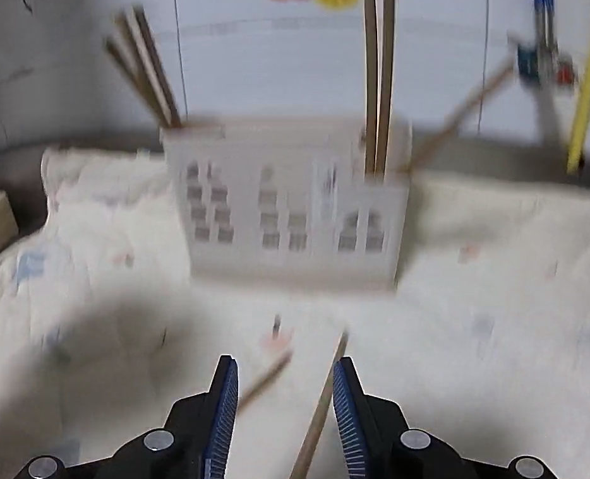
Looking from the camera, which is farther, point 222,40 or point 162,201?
point 162,201

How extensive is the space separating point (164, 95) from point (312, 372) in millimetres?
231

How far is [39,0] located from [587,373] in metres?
0.723

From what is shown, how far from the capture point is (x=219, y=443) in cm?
8.1

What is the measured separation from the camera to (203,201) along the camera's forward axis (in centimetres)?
31.0

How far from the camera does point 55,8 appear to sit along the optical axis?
0.365 metres

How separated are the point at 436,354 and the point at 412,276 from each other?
0.323 ft

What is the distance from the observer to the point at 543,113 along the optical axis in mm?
357

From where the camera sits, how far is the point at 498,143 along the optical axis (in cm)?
36.9

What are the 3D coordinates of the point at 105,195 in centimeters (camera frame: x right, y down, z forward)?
(-23.5, -5.8, 44.2)

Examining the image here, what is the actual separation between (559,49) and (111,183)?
54.0 cm

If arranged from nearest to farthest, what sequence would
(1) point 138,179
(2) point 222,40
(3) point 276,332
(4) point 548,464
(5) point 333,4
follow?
(4) point 548,464
(3) point 276,332
(5) point 333,4
(2) point 222,40
(1) point 138,179

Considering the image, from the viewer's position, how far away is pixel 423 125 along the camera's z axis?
0.396 meters

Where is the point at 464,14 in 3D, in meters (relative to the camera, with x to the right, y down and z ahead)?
(0.174, -0.234, 0.324)

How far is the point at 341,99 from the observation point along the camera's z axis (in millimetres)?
397

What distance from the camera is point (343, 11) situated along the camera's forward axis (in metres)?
0.347

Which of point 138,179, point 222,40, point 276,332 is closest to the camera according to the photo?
point 276,332

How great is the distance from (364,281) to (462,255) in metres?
0.125

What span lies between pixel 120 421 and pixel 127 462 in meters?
0.197

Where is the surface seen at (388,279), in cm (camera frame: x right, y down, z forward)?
(8.2, 3.4, 33.0)

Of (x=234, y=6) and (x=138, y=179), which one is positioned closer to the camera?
(x=234, y=6)

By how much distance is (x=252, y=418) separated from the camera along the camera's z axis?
23.1 cm

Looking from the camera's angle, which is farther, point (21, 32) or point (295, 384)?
point (21, 32)
